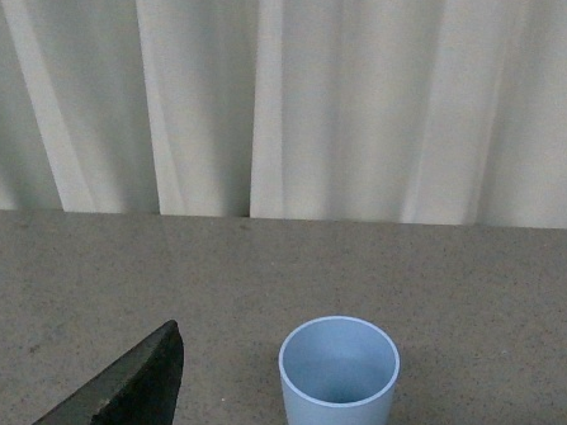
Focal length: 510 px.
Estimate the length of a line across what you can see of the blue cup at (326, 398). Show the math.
Actual span: about 6.5 cm
Edges: (284, 398), (391, 398)
Span in pixels = 391 - 284 = 107 px
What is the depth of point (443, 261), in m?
0.598
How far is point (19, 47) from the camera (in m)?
0.543
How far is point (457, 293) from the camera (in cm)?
54.5
